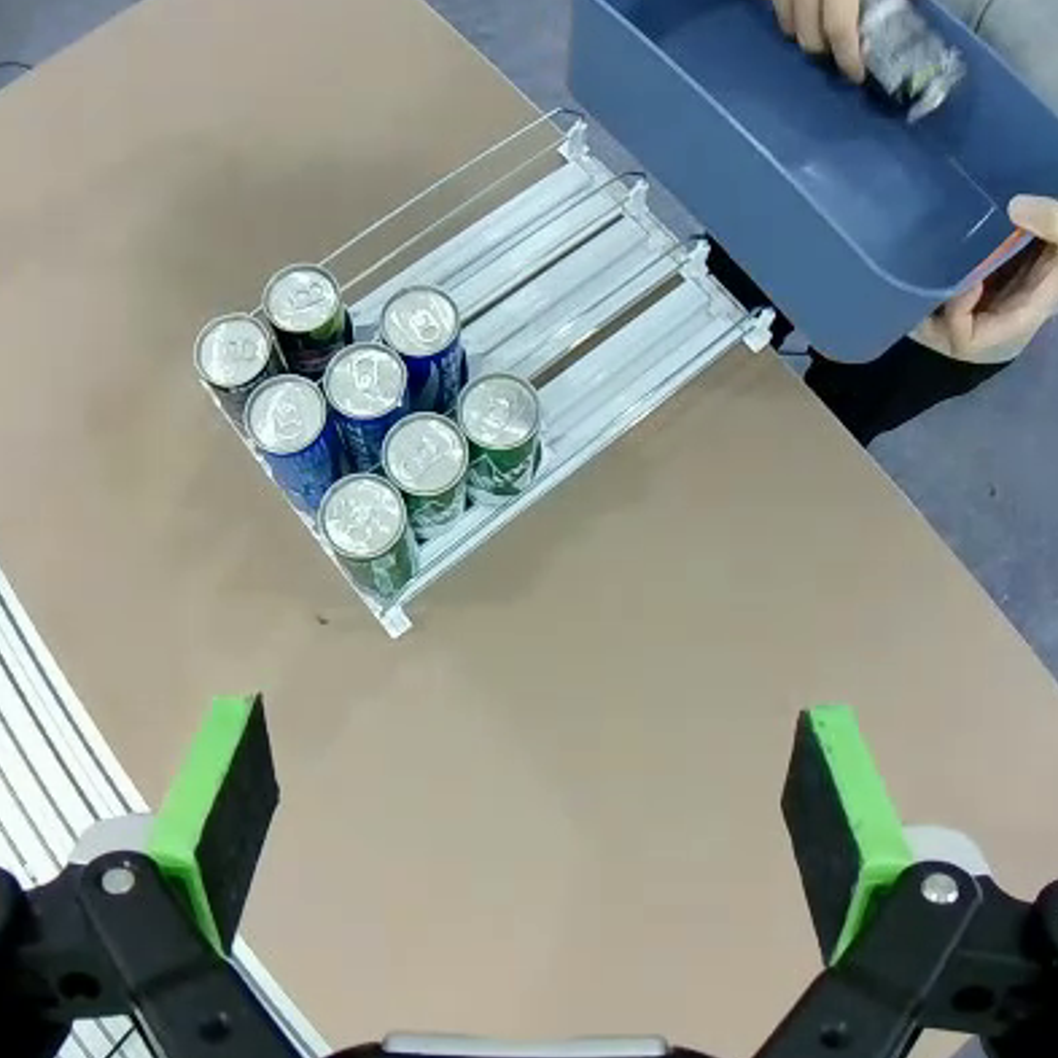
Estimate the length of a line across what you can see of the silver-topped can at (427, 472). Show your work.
Real size ≈ 4.5 cm
Opposite edges: (398, 487), (466, 454)
Size in pixels = √((466 - 398)² + (487 - 454)²) = 76 px
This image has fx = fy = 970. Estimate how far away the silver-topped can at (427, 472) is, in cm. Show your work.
Depth = focal length × real size / size in pixels = 970 × 4.5 / 76 = 57.4 cm
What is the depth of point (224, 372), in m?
0.608
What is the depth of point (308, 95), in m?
0.828
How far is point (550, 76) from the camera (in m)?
1.902
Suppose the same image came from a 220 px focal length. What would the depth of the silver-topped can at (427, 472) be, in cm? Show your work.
Depth = focal length × real size / size in pixels = 220 × 4.5 / 76 = 13.0 cm
